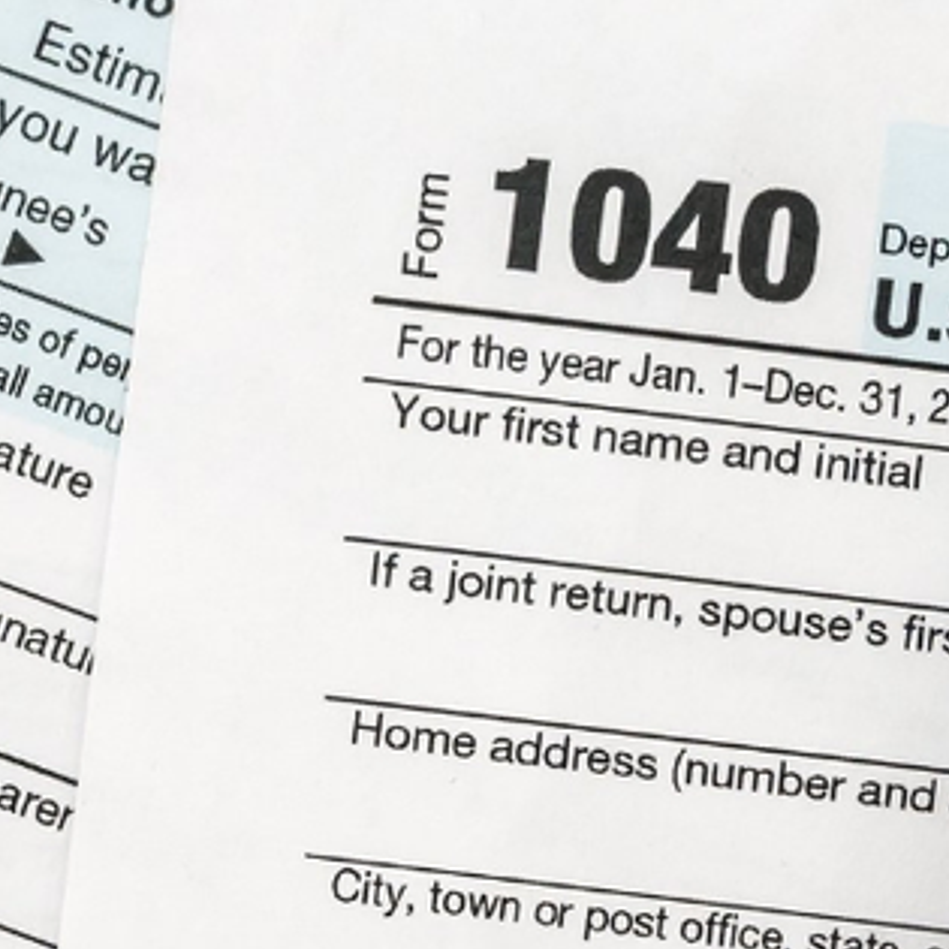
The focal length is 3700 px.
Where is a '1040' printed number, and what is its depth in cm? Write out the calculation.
Pixel: (673, 233)
Edge pixels: (492, 185), (817, 251)
Span in pixels = √((817 - 492)² + (251 - 185)²) = 332 px
Real span ≈ 1.9 cm
Distance = focal length · real span / span in pixels = 3700 · 1.9 / 332 = 21.2 cm
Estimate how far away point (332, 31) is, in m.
0.21
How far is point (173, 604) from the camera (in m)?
0.21
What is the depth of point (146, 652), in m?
0.21
